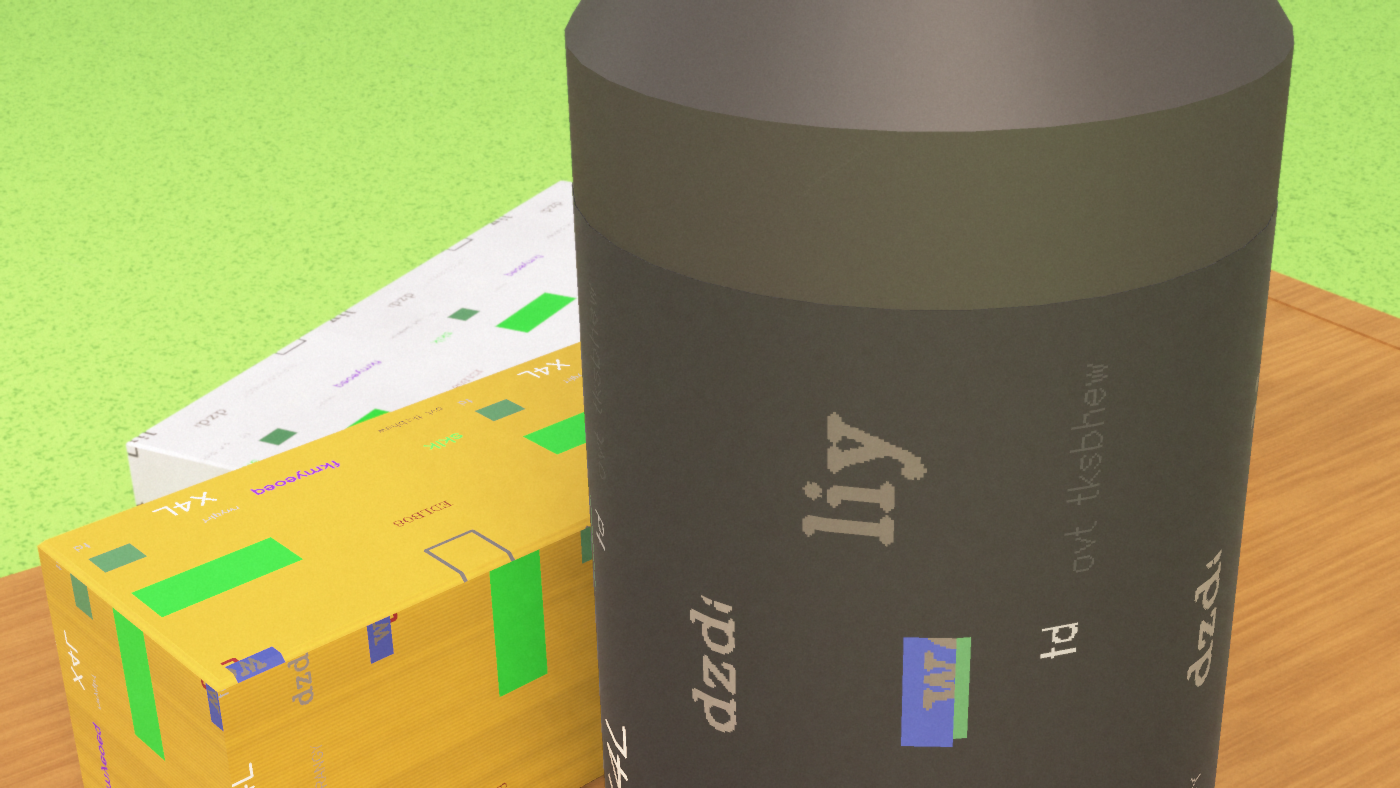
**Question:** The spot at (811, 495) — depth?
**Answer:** About 169 mm.

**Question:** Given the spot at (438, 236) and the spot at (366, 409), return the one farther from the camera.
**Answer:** The spot at (438, 236) is further.

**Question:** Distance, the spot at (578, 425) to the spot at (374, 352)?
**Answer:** About 476 mm apart.

